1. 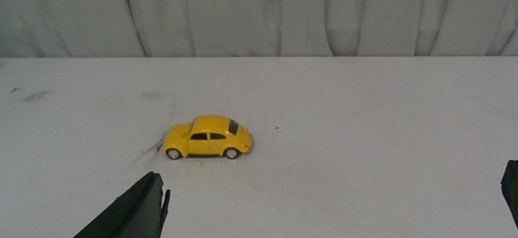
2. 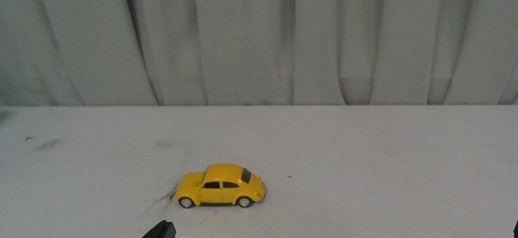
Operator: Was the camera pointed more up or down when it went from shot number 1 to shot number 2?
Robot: Up.
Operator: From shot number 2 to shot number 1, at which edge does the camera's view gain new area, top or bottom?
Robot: Bottom.
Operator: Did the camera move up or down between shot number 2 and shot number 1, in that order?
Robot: Down.
